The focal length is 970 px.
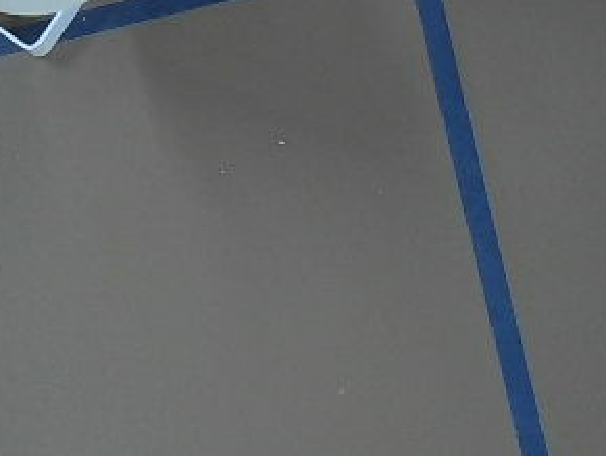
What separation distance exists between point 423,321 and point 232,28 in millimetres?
137

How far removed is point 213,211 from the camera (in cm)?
38.0

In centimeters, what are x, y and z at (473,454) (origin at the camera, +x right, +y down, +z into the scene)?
(6.6, 8.8, 37.8)

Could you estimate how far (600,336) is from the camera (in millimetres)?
380

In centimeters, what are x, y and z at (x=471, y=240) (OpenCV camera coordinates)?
(6.5, 0.5, 38.0)

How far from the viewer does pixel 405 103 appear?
1.252 feet

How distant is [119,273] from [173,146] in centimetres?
5.5

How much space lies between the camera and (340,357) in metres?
0.379

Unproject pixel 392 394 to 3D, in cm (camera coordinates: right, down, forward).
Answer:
(3.5, 6.5, 37.8)

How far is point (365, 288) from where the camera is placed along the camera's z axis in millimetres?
379

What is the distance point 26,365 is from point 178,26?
0.483 ft

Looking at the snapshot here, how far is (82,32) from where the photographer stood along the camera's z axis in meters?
0.381

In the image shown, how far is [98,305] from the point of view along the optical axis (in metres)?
0.378

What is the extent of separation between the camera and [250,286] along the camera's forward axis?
37.9 centimetres

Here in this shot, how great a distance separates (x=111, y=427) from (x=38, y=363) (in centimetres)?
3.9

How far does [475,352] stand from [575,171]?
0.261 feet

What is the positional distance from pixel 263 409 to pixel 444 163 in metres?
0.119

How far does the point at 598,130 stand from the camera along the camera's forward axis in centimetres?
38.2
